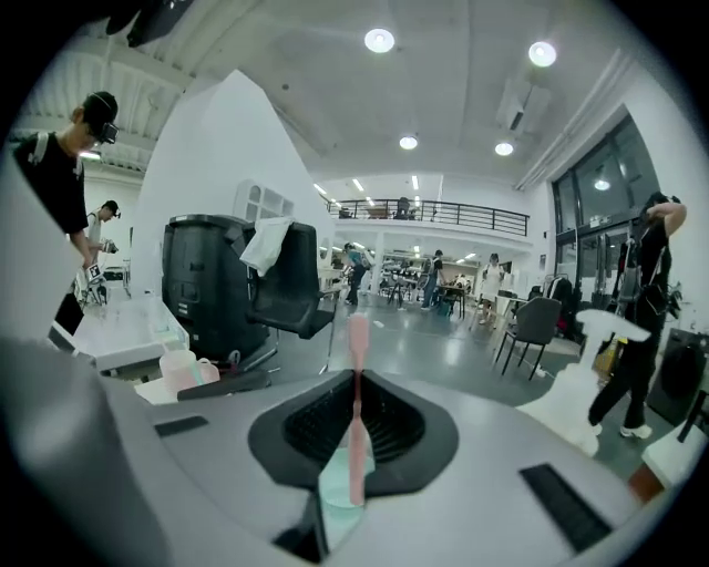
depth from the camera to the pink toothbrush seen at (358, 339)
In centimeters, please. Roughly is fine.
The pink toothbrush seen at (358, 339) has a depth from the camera of 11 centimeters.
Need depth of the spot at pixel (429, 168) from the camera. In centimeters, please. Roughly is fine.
The camera sees the spot at pixel (429, 168) at a depth of 475 centimeters.
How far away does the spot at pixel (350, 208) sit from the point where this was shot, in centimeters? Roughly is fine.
From the lens, the spot at pixel (350, 208) is about 619 centimeters away.
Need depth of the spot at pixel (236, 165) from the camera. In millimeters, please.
The z-distance from the camera to the spot at pixel (236, 165) is 1681 millimeters.
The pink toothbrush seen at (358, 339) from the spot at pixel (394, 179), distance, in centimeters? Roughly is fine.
The direct distance between the pink toothbrush seen at (358, 339) and the spot at pixel (394, 179) works out to 674 centimeters.
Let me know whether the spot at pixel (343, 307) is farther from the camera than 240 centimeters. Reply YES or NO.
YES
